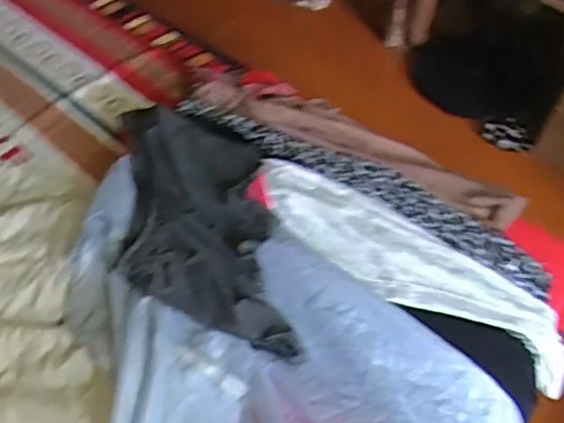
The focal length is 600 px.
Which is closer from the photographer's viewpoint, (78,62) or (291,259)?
(291,259)

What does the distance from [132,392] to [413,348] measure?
15.60 inches

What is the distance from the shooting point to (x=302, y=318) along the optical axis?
2.891 feet

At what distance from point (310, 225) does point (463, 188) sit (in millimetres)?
317

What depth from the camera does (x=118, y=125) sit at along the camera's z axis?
45.54 inches

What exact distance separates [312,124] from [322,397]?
0.53 meters

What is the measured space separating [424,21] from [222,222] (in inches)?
56.53

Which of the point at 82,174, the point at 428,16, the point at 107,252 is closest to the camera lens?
the point at 107,252

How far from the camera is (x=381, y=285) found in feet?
3.01

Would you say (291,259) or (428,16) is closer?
(291,259)

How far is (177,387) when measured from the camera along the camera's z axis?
2.683 ft

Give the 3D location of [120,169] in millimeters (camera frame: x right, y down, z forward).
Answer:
(-283, -73, 1053)

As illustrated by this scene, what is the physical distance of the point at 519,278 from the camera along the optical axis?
3.174 ft

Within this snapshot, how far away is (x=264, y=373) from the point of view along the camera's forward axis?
843mm

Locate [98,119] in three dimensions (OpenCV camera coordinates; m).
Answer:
(-0.359, -0.181, 1.182)

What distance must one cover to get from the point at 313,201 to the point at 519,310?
1.164ft

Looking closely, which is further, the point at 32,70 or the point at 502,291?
the point at 32,70

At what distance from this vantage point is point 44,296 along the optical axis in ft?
2.99

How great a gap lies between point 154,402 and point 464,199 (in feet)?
2.11

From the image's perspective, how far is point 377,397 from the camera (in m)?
0.81

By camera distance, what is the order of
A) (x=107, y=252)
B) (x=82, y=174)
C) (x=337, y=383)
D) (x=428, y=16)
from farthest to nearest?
(x=428, y=16) > (x=82, y=174) > (x=107, y=252) > (x=337, y=383)

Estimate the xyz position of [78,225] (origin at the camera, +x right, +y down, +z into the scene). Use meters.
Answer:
(-0.337, 0.023, 0.999)

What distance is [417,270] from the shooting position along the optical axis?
37.45 inches
